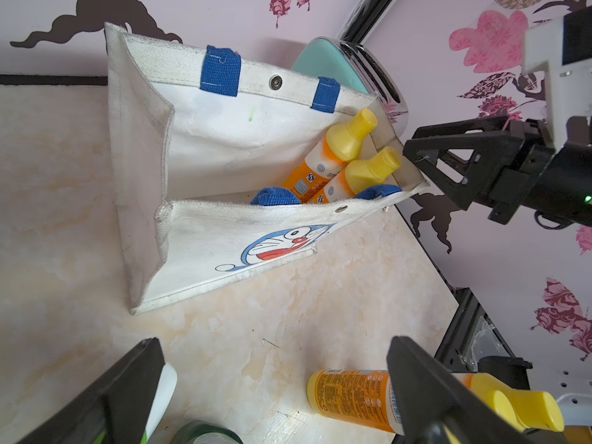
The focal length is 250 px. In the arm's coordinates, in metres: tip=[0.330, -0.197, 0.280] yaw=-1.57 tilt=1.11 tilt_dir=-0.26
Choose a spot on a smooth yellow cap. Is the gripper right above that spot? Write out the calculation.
Smooth yellow cap: pixel (385, 162)
Where the gripper would land: (171, 375)
Gap right in the picture: about 0.162 m
Gap up in the picture: about 0.191 m
Picture right, in the arm's axes = (cos(yaw), sin(yaw)) = (cos(-1.57), sin(-1.57)) = (0.001, -1.000)
Picture up, in the arm's axes = (-sin(yaw), cos(yaw)) = (1.000, 0.001)
Move = gap right * picture right + gap up * picture up = 0.162 * (0.001, -1.000) + 0.191 * (1.000, 0.001) = (0.191, -0.162) m
Target = tip + move = (0.330, -0.197) + (0.191, -0.162) = (0.521, -0.359) m
Length of the move = sqrt(0.191^2 + (-0.162)^2) = 0.250 m
Lined up (within 0.02 m)? 0.250 >= 0.02, so no
